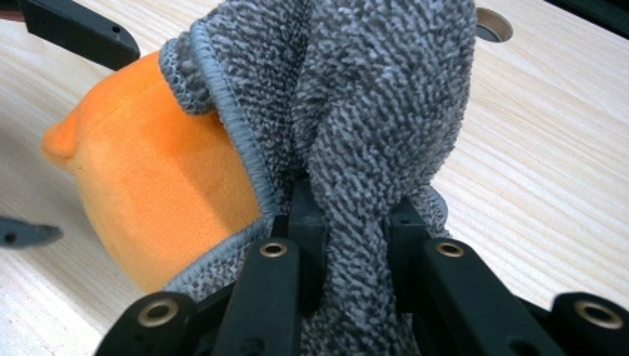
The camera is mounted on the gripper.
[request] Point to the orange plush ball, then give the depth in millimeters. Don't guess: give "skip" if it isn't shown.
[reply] column 155, row 184, 98 mm
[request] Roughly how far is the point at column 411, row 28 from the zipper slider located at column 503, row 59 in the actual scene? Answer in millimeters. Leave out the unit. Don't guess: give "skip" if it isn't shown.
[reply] skip
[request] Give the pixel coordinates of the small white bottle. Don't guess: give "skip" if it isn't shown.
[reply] skip
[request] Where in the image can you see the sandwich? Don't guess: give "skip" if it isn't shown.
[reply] skip
